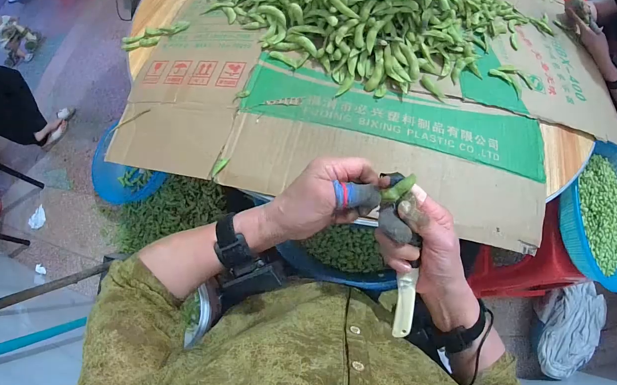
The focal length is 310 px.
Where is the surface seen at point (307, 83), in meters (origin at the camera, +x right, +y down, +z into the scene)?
(-0.001, -0.167, 0.448)

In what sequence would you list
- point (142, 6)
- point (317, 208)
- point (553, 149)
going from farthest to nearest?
point (142, 6) → point (553, 149) → point (317, 208)

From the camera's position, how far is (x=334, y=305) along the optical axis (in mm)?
352

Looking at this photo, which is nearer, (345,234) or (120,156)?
(120,156)

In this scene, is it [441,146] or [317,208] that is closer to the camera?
[317,208]

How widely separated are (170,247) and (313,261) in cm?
33.1

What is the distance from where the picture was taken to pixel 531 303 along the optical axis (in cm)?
90.7

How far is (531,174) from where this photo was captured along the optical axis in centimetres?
38.1

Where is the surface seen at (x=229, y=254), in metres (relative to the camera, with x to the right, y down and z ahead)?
(-0.082, 0.064, 0.307)

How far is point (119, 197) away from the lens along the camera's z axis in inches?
47.49

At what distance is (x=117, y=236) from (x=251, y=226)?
1.168 metres

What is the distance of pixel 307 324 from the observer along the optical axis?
31.5 centimetres

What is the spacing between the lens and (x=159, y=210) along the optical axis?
3.680 ft

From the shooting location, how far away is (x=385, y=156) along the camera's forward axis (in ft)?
1.346

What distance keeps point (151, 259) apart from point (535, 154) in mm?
569

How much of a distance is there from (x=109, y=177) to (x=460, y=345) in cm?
147.6

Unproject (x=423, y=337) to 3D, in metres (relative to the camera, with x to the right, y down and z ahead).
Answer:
(0.141, 0.174, 0.322)

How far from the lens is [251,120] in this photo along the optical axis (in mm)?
431

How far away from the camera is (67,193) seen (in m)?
1.238

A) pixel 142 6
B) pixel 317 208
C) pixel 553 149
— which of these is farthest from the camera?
pixel 142 6

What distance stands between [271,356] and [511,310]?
117.0 centimetres

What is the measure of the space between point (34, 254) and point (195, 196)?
112.6 cm

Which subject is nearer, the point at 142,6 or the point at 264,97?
the point at 264,97
